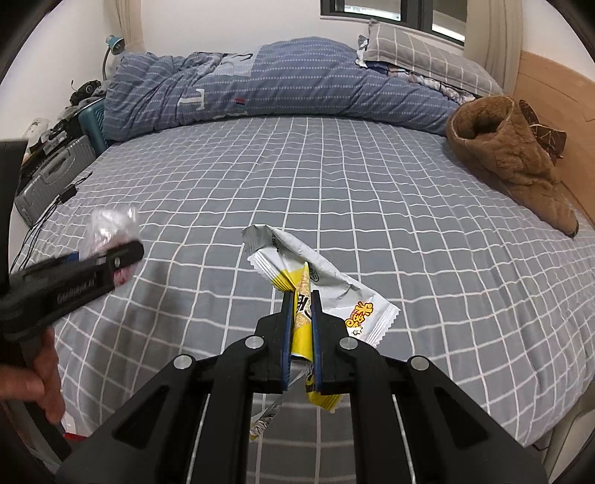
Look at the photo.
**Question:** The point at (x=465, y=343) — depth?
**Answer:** 19.6 centimeters or so.

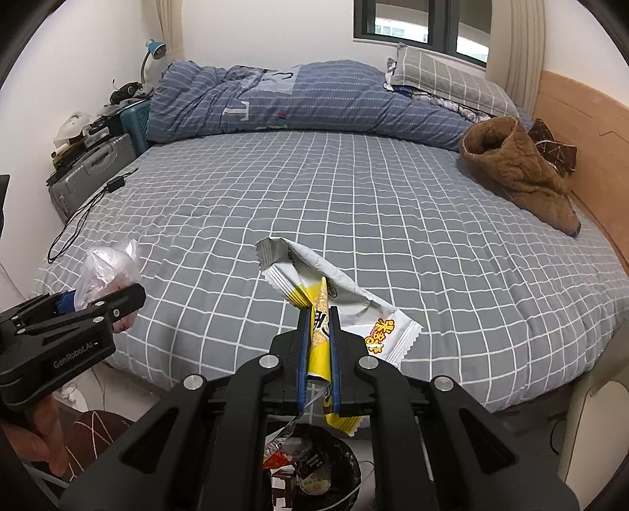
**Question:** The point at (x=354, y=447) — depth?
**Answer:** 54.6 centimeters or so.

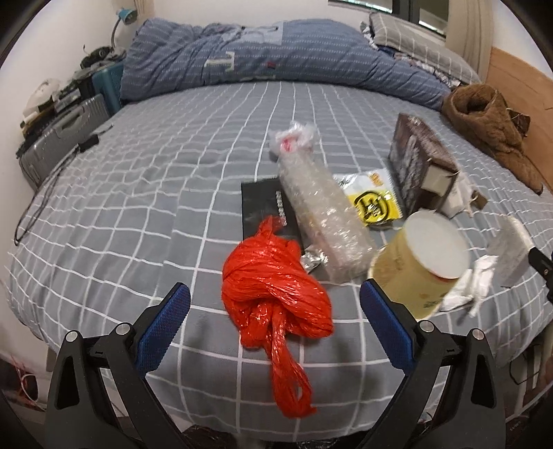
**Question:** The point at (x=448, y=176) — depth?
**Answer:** 16.1 centimeters or so.

